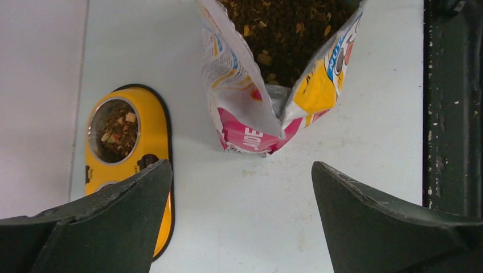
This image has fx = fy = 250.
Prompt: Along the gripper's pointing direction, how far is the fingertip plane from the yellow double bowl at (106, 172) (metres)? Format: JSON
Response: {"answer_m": 0.172}

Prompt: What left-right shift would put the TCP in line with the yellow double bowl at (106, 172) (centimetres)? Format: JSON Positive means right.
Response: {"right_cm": -26.8}

